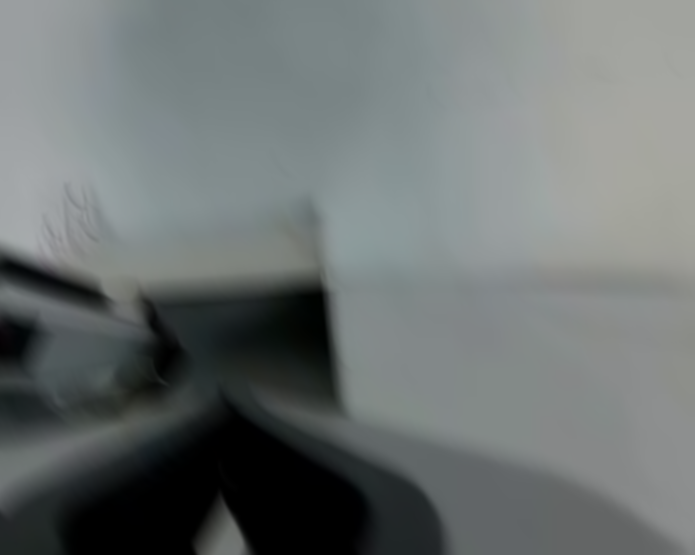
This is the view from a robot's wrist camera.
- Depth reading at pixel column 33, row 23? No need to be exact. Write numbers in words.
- two hundred fifty-three millimetres
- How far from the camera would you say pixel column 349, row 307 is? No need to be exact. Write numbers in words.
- three hundred sixty-four millimetres
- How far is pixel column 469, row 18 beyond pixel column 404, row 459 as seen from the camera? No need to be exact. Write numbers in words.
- two hundred twenty-seven millimetres
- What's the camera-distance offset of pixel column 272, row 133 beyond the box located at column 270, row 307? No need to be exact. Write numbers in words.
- sixty-four millimetres
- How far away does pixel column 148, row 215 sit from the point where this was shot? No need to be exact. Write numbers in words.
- three hundred sixty millimetres
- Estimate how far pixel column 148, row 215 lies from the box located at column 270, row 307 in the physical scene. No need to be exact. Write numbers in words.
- one hundred ninety-nine millimetres
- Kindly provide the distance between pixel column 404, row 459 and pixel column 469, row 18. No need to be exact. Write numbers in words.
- three hundred sixty-eight millimetres
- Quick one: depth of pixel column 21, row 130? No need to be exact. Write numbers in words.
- three hundred two millimetres
